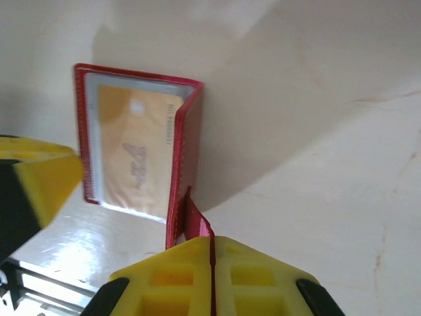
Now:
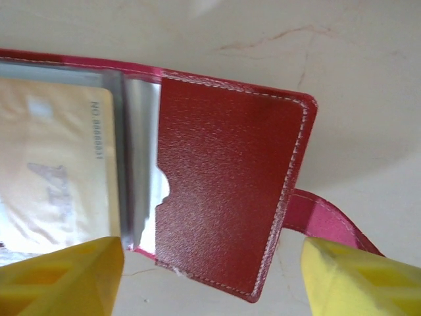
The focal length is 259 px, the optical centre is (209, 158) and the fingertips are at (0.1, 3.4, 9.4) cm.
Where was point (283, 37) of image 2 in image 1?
[412, 95]
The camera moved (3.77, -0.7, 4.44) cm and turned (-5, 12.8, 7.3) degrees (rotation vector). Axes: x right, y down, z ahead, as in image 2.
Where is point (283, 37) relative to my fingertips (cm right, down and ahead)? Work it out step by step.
Match in image 1: (412, 95)
Lens distortion: small
Corrected for the turn = (412, 95) rotated by (5, -12.8, -7.3) degrees = (326, 61)
Disparity in x = 326 - 283 = 43 px
Pixels from centre = 326 - 209 = 117 px
Depth = (focal length * move right - pixels from centre * move ahead) / disparity = (259 * 3.77 - 117 * 4.44) / 43 = (976.43 - 519.48) / 43 = 456.95 / 43 = 10.6 cm
Right of the camera = (x - centre x) * depth / focal length = (283 - 209) * 10.6 / 259 = 3.0 cm
Down from the camera = (y - centre y) * depth / focal length = (37 - 158) * 10.6 / 259 = -5.0 cm
Offset = (right, down, depth) - fingertips = (3.0, -5.0, 10.6) - (0.1, 3.4, 9.4) = (2.9, -8.4, 1.2) cm
Would closing now pinch that exact spot? no
